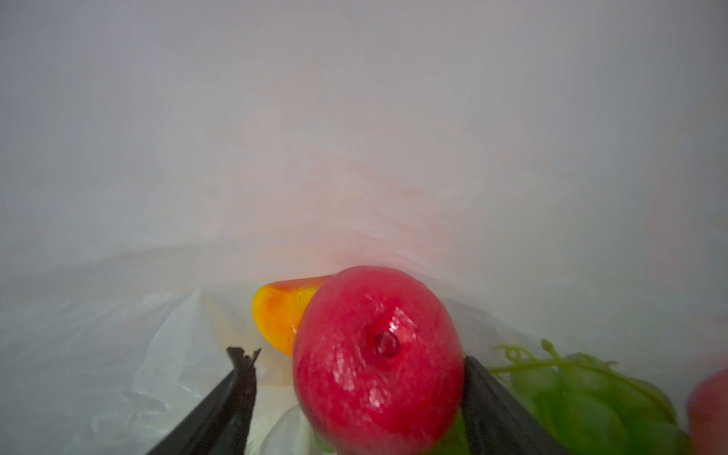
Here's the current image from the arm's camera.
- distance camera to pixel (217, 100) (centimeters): 33.9
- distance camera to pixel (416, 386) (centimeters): 7.3
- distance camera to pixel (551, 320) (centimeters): 13.4
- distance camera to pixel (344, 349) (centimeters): 7.5
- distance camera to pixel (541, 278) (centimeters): 15.1
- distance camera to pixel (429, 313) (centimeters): 8.5
